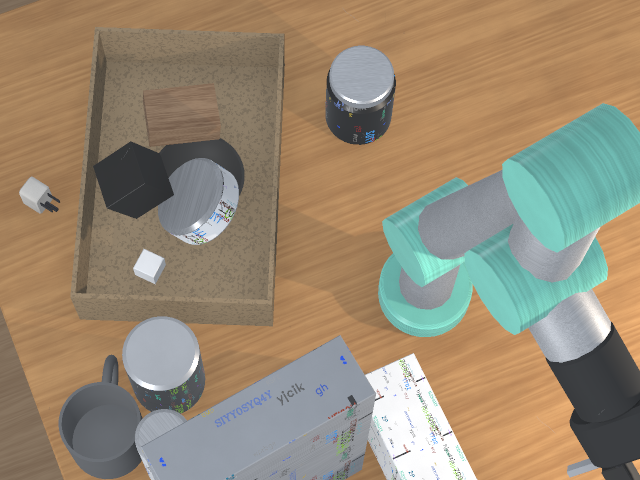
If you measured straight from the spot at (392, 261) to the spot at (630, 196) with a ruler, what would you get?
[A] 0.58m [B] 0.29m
A
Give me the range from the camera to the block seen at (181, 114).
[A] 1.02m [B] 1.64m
B
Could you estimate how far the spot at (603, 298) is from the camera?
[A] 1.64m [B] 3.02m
A
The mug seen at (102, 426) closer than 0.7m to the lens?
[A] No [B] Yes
A
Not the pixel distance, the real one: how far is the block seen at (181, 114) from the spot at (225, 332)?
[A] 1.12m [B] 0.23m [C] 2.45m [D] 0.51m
B
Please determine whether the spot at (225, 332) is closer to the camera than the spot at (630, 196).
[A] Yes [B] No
B
